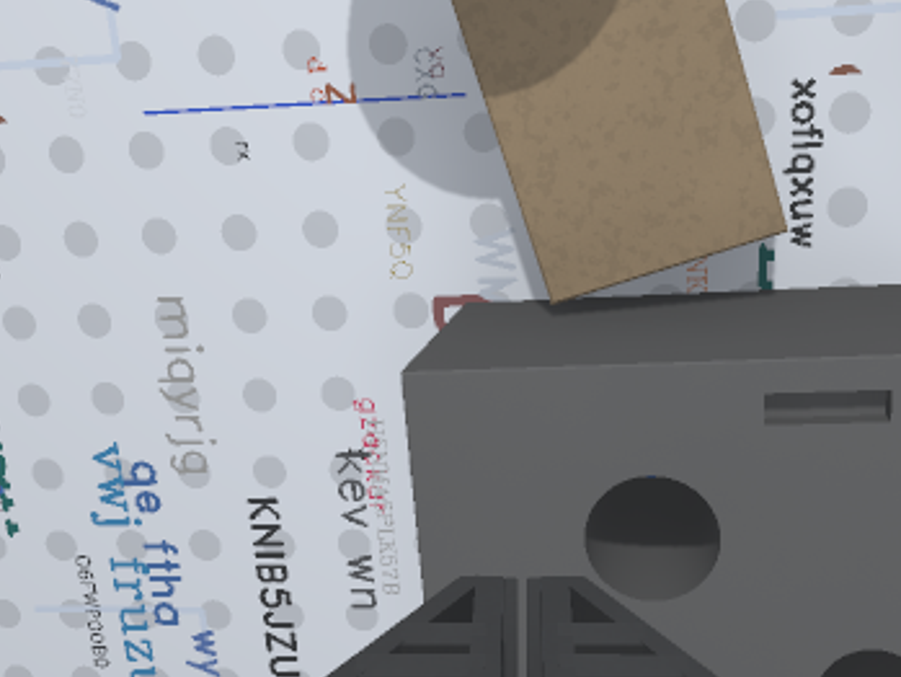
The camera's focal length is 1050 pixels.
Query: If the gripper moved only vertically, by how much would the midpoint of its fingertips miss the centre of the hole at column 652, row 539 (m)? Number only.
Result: 0.037
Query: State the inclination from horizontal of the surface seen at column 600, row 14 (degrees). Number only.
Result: 0
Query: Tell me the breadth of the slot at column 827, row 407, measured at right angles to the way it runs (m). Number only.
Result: 0.007
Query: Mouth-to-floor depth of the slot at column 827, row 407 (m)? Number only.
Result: 0.005
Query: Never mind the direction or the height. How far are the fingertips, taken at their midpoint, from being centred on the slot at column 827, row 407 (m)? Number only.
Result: 0.048
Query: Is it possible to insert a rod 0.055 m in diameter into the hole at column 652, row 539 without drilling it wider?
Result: no
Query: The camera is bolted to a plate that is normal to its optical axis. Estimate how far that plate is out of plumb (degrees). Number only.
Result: 73
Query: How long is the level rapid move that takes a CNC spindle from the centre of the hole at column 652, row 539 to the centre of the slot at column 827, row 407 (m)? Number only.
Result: 0.045
